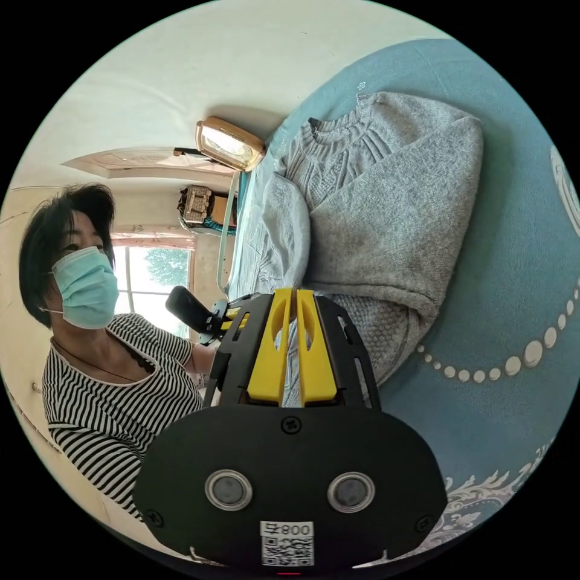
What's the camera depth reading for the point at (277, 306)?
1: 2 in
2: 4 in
2: 4 in
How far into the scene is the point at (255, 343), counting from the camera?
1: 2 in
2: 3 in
2: 3 in
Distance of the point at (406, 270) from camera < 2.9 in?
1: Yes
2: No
2: No
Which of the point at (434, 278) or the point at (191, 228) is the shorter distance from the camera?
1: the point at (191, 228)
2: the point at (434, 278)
2: the point at (434, 278)
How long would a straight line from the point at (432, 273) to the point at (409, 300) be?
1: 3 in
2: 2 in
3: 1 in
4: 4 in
3: 1 in
